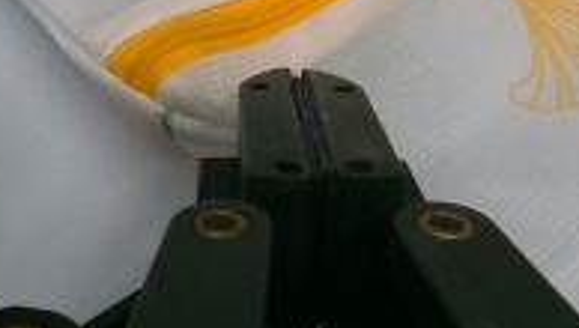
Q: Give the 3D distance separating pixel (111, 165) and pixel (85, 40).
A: Just about 27mm.
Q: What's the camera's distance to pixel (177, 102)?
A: 108mm, roughly.
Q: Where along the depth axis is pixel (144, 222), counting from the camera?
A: The camera is 108mm from pixel (144, 222).
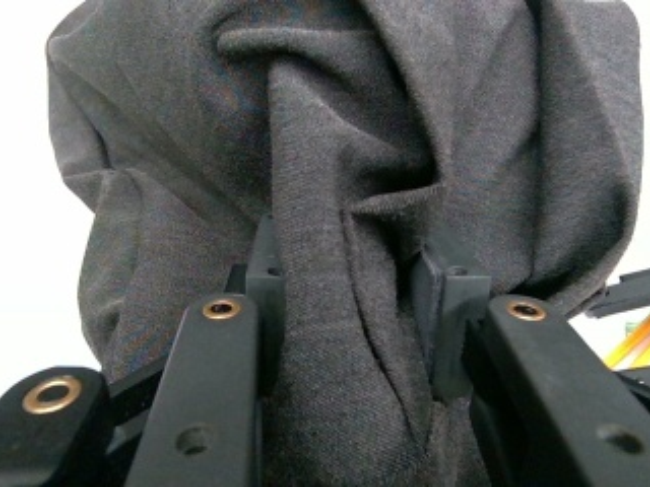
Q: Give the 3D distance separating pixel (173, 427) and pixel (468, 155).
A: Just about 96mm.
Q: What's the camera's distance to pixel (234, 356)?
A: 64mm, roughly.
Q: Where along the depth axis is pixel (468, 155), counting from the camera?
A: The camera is 115mm from pixel (468, 155).
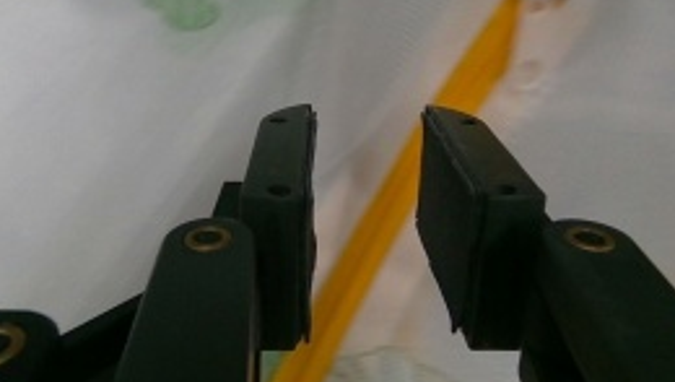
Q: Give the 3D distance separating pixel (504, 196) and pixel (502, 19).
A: Just about 118mm.
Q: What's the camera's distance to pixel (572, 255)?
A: 69mm, roughly.
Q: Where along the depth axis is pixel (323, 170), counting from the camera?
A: The camera is 149mm from pixel (323, 170).
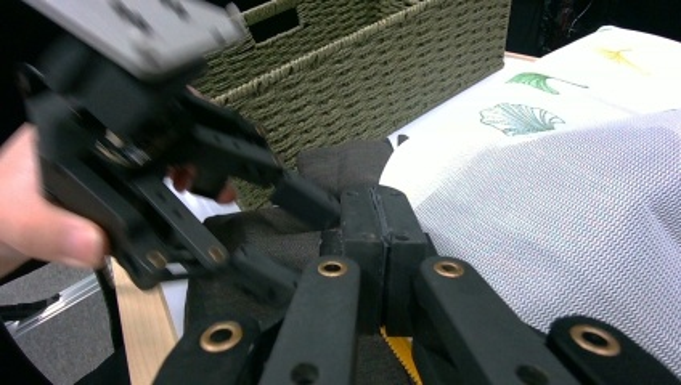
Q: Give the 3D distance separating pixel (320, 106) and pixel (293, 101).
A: Just about 29mm.
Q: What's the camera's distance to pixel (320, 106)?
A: 323mm, roughly.
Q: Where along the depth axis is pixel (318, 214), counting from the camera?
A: The camera is 215mm from pixel (318, 214).
